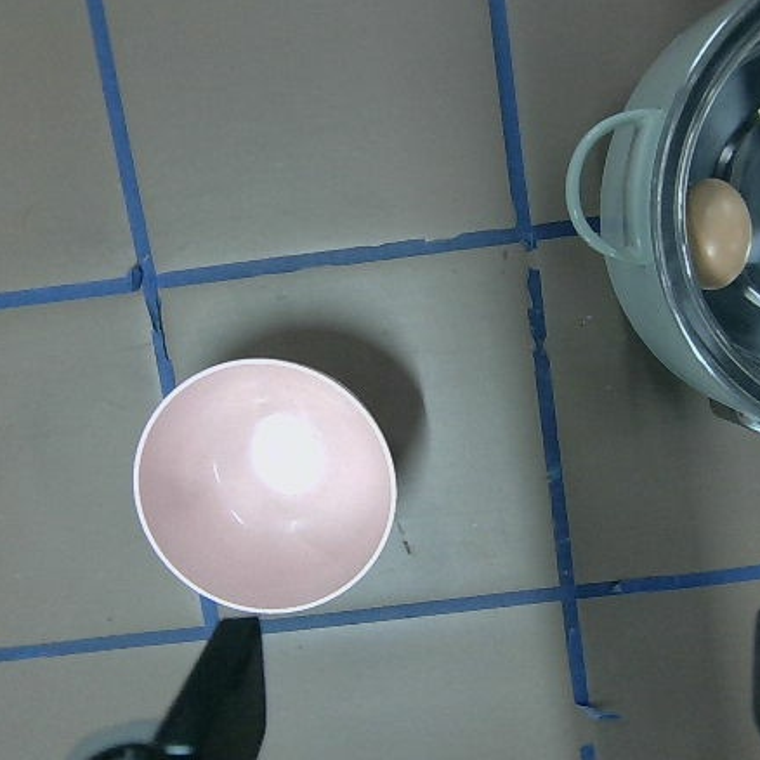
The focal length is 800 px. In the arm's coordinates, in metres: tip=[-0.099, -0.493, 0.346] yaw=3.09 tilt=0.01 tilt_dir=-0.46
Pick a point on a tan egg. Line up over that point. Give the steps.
Tan egg: at (719, 221)
Spot straight below the gripper: (470, 376)
Offset right in the picture ≈ 0.128 m
Offset up in the picture ≈ 0.091 m
Picture right, in the arm's axes = (cos(yaw), sin(yaw)) = (cos(3.09), sin(3.09)) = (-0.999, 0.052)
Picture up, in the arm's axes = (-sin(yaw), cos(yaw)) = (-0.052, -0.999)
Move = offset right × picture right + offset up × picture up = 0.128 × (-0.999, 0.052) + 0.091 × (-0.052, -0.999) = (-0.133, -0.084) m
New position = tip + move = (-0.099, -0.493) + (-0.133, -0.084) = (-0.232, -0.577) m
Distance to move = √((-0.133)² + (-0.084)²) = 0.157 m
Lined up to begin with (within 0.02 m)? 0.157 ≥ 0.02, so no
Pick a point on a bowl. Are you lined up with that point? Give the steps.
Bowl: at (264, 465)
Spot straight below the gripper: (470, 376)
Offset right in the picture ≈ -0.134 m
Offset up in the picture ≈ -0.055 m
Picture right, in the arm's axes = (cos(yaw), sin(yaw)) = (cos(3.09), sin(3.09)) = (-0.999, 0.052)
Picture up, in the arm's axes = (-sin(yaw), cos(yaw)) = (-0.052, -0.999)
Move = offset right × picture right + offset up × picture up = -0.134 × (-0.999, 0.052) + (-0.055) × (-0.052, -0.999) = (0.137, 0.048) m
New position = tip + move = (-0.099, -0.493) + (0.137, 0.048) = (0.038, -0.445) m
Distance to move = √(0.137² + 0.048²) = 0.145 m
Lined up (within 0.02 m)? 0.145 ≥ 0.02, so no
